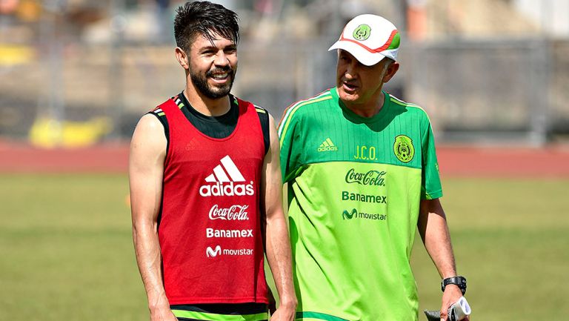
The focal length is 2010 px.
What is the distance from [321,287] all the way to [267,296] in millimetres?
489

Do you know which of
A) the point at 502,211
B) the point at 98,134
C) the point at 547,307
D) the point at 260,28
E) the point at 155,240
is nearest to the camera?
the point at 155,240

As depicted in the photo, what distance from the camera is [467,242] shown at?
88.7 ft

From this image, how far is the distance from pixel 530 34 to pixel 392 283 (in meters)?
54.5

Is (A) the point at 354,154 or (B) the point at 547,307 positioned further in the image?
(B) the point at 547,307

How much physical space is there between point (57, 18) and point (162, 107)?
56980 millimetres

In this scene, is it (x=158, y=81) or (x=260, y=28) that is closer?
(x=158, y=81)

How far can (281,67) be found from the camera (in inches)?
2172

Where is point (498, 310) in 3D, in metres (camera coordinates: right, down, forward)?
(2.02, 1.41, 18.98)

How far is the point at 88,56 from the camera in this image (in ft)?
189

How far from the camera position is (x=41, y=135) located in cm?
5397

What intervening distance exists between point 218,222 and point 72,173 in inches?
1488

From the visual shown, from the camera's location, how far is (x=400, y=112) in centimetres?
989

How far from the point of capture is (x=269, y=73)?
55.2 metres

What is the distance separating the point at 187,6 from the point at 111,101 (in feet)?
153

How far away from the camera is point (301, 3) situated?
69.2 m

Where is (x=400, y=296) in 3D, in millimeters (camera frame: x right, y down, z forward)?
(549, 642, 9508)

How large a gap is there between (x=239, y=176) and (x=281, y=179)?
49cm

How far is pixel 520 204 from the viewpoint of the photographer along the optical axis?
3541 cm

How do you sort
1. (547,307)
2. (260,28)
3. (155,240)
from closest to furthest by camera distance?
(155,240), (547,307), (260,28)

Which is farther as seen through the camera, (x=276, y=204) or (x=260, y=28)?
(x=260, y=28)

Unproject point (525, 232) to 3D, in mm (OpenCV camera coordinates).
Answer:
(3460, 1031, 28812)

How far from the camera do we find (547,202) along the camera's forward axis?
117ft
